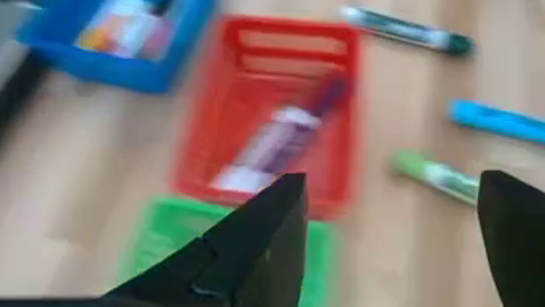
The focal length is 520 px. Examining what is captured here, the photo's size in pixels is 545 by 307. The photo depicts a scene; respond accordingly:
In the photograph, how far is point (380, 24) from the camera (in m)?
0.448

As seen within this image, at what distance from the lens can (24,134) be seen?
0.436 m

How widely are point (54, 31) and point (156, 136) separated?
0.403 feet

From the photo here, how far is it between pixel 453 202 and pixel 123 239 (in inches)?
9.28

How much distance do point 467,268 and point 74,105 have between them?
33.2cm

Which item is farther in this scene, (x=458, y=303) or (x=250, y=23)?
(x=250, y=23)

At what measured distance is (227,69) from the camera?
0.415 meters

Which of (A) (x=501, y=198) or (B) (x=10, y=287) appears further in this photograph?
(B) (x=10, y=287)

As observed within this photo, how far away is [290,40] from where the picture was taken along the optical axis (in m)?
0.414

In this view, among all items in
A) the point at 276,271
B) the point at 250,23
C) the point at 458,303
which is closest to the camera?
the point at 276,271

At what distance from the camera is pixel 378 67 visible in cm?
44.0

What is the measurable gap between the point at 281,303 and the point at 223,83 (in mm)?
337

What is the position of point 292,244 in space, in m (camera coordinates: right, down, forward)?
(0.004, 0.015, 0.089)

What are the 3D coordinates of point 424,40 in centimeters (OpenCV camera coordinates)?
(13.4, -10.0, 43.7)

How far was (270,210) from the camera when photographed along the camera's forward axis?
8.6 centimetres

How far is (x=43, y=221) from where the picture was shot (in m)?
0.396

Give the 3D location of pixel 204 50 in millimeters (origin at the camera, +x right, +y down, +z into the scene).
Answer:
(-59, -92, 465)

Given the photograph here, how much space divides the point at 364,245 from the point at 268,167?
9.0cm

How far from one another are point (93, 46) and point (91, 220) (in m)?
0.156

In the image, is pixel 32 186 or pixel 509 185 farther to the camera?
pixel 32 186

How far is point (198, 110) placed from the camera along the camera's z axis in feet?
1.213

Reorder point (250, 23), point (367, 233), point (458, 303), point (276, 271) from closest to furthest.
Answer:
1. point (276, 271)
2. point (458, 303)
3. point (367, 233)
4. point (250, 23)

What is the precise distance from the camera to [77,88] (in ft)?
1.496
